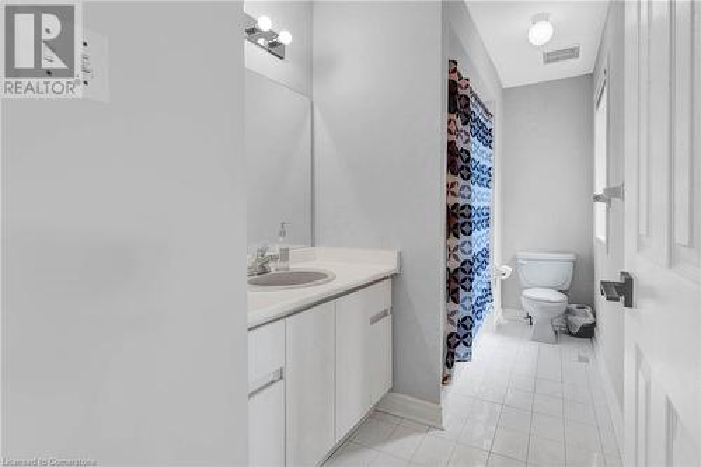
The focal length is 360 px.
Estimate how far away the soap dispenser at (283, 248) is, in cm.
191.7
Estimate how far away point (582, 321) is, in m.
3.24
